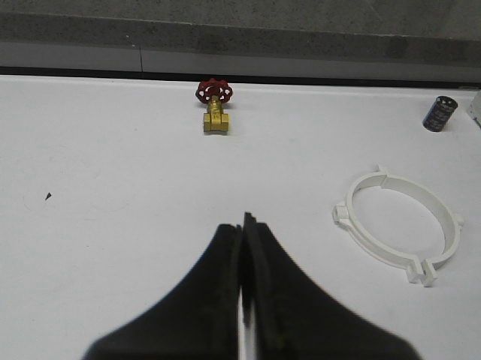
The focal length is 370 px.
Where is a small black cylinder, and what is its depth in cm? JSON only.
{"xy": [445, 105], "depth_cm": 51.8}
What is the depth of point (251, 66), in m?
0.579
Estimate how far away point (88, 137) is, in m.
0.474
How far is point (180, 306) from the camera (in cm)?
7.1
